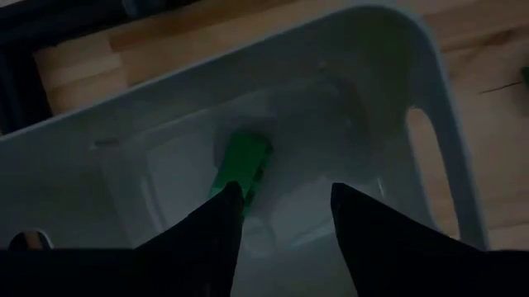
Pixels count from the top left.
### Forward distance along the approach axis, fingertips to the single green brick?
34 millimetres.

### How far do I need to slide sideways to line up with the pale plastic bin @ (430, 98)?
Right by 45 millimetres.

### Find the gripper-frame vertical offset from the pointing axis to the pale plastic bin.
Up by 41 millimetres.

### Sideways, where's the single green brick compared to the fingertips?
Left by 24 millimetres.

